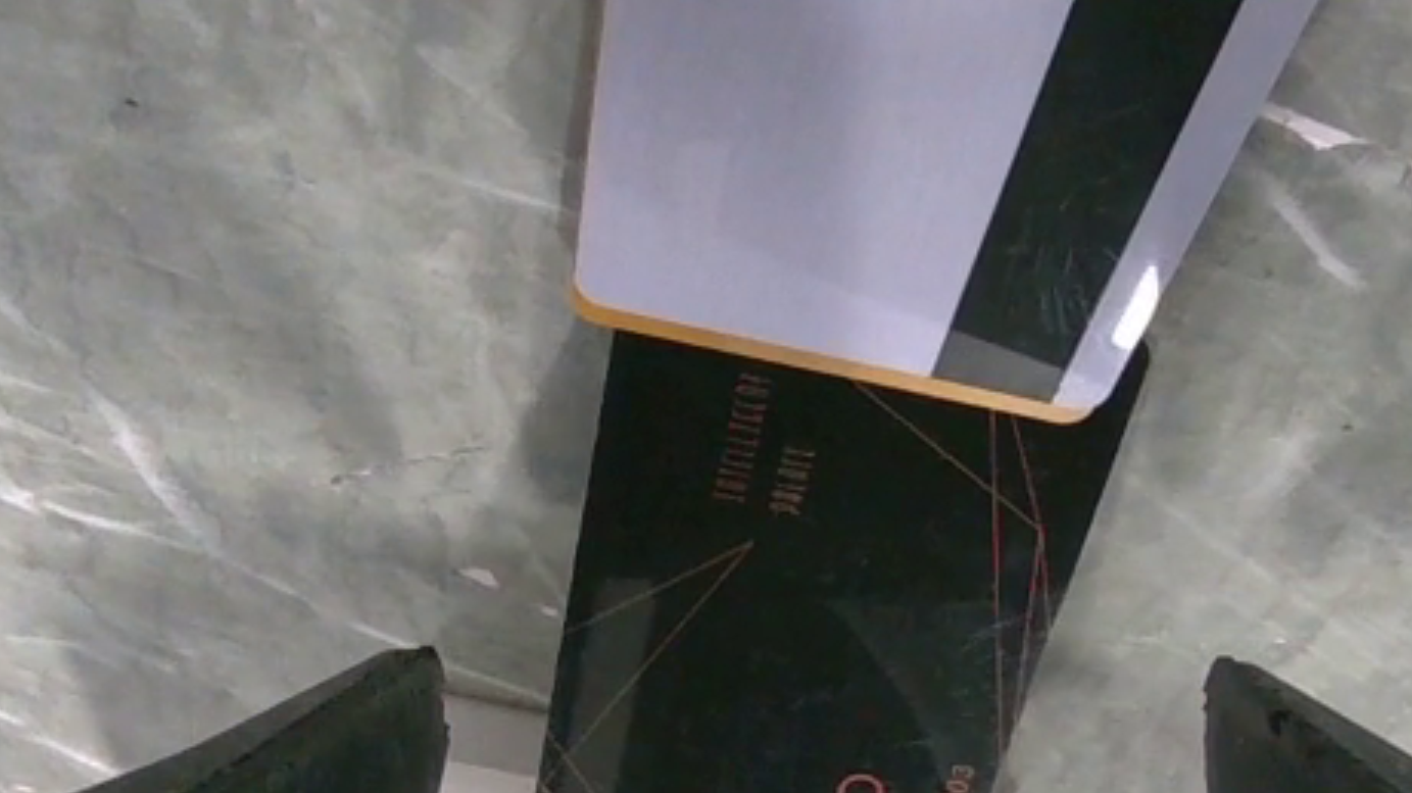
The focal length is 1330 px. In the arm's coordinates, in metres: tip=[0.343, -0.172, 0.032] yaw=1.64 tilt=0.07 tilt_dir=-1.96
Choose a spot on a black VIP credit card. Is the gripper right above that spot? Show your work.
Black VIP credit card: pixel (834, 525)
Where the gripper would land: (820, 662)
Gap right in the picture ~ 0.001 m
Gap up in the picture ~ 0.015 m
Picture right, in the arm's axes = (cos(yaw), sin(yaw)) = (cos(1.64), sin(1.64)) = (-0.069, 0.998)
Picture up, in the arm's axes = (-sin(yaw), cos(yaw)) = (-0.998, -0.069)
Move = gap right * picture right + gap up * picture up = 0.001 * (-0.069, 0.998) + 0.015 * (-0.998, -0.069) = (-0.015, 0.000) m
Goal = tip + move = (0.343, -0.172) + (-0.015, 0.000) = (0.328, -0.172) m
Length of the move = sqrt((-0.015)**2 + 0.000**2) = 0.015 m
Lined up (within 0.02 m)? 0.015 < 0.02, so yes
